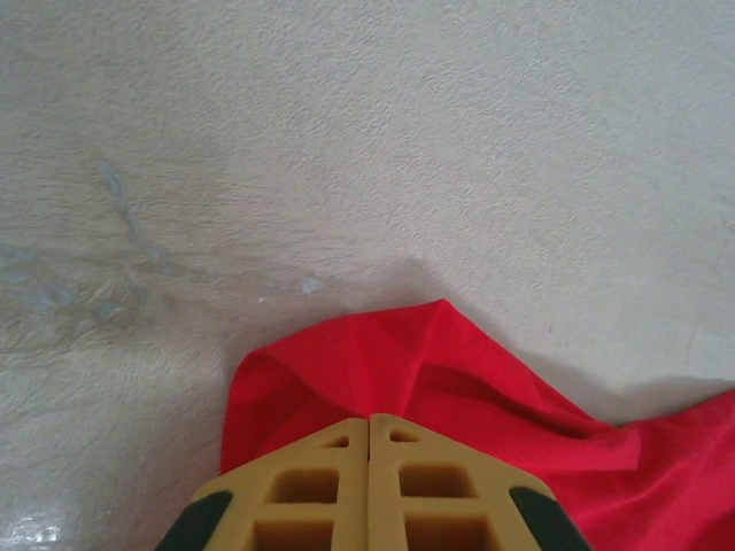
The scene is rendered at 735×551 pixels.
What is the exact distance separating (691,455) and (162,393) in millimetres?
204

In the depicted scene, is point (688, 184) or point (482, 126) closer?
point (482, 126)

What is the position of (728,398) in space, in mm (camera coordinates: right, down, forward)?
(173, 60, 210)

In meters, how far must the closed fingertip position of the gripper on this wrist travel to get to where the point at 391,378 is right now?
0.019

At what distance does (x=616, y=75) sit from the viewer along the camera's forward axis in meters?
0.147

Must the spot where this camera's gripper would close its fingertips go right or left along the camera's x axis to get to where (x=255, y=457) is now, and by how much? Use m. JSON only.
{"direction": "left", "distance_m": 0.028}

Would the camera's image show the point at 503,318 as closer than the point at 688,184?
Yes

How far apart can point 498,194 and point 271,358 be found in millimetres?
82

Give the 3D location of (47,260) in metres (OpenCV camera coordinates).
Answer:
(-0.065, -0.003, 0.091)

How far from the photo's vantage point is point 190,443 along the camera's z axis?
0.362ft

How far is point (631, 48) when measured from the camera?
0.148m

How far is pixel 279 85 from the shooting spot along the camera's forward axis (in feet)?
0.341

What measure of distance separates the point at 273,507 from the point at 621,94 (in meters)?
0.162

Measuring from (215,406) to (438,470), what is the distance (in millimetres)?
63

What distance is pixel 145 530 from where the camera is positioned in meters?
0.110

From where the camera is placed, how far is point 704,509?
0.702ft

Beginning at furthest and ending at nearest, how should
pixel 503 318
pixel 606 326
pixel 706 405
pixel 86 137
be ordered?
pixel 706 405, pixel 606 326, pixel 503 318, pixel 86 137

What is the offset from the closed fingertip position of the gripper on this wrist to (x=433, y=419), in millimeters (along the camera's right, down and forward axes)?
(20, 9, 39)

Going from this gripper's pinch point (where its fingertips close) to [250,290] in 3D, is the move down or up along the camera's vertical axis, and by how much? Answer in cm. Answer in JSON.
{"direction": "up", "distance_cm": 3.0}

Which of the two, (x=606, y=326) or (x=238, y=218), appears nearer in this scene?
(x=238, y=218)

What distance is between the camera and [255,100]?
102 millimetres

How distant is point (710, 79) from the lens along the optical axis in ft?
0.549

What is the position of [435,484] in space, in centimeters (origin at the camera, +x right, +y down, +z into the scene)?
(1.2, 3.5, 7.3)

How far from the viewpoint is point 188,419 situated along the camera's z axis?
10.9 cm

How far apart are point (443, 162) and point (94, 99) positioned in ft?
0.279

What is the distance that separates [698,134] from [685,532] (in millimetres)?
183

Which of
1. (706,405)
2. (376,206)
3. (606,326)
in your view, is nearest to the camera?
(376,206)
